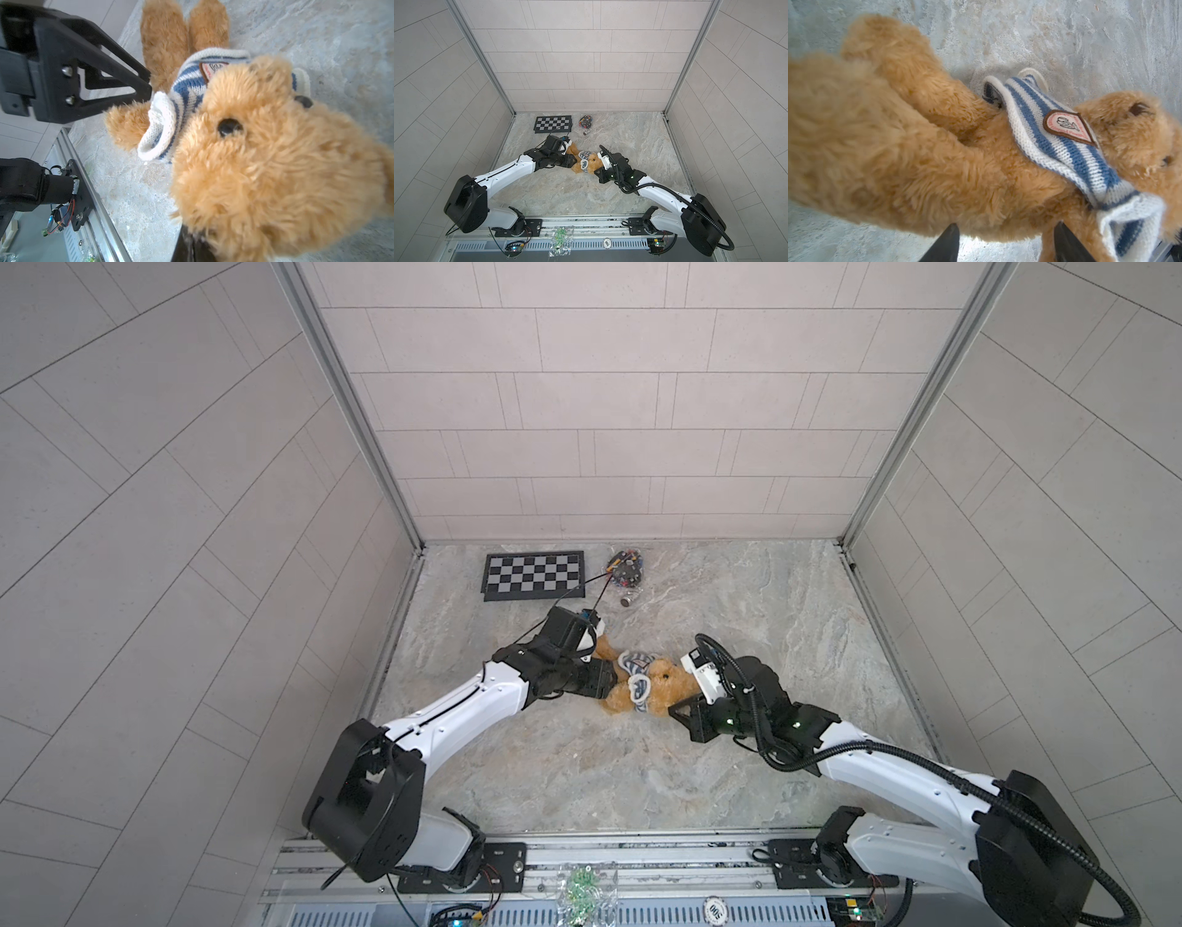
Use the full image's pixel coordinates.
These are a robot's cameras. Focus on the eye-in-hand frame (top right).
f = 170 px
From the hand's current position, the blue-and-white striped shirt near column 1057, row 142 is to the right.
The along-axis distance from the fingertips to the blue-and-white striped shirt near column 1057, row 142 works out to 0.035 meters.
